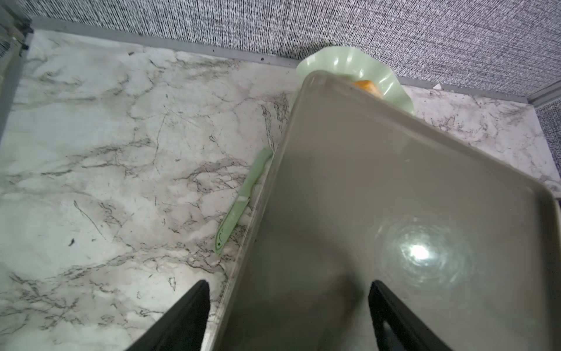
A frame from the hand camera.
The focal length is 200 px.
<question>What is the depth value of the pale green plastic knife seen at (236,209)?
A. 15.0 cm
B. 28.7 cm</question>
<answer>B.</answer>
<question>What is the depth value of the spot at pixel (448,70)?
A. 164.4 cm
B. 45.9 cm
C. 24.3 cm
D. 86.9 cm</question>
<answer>B.</answer>
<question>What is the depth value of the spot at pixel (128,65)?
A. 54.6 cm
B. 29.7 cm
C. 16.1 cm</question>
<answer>B.</answer>
